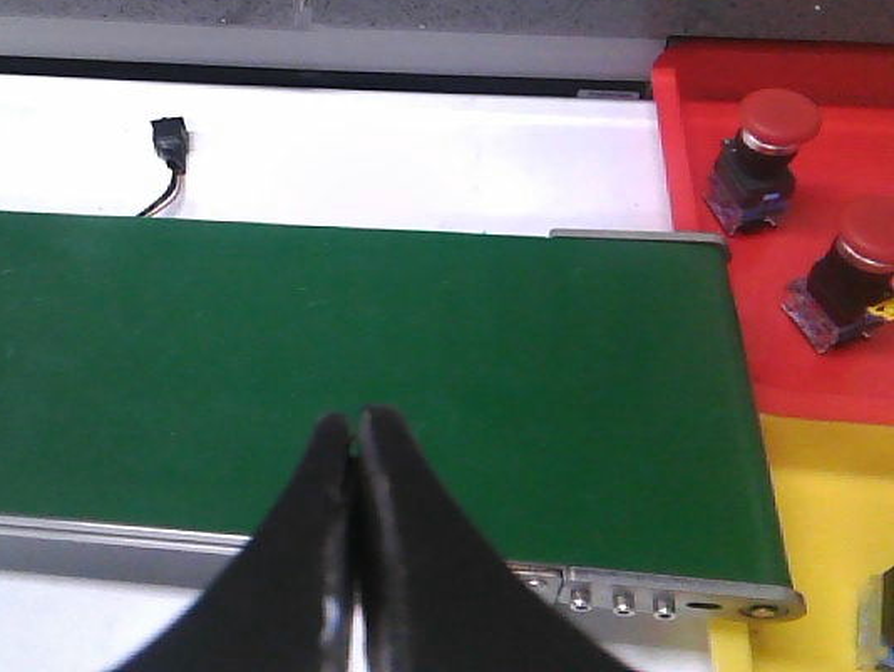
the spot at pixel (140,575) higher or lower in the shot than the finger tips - Lower
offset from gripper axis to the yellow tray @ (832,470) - Right by 0.207 metres; down by 0.149 metres
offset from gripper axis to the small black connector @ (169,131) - Left by 0.121 metres; down by 0.041 metres
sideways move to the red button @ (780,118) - Right by 0.201 metres
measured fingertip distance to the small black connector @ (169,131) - 0.432 metres
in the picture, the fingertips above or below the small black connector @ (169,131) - Below
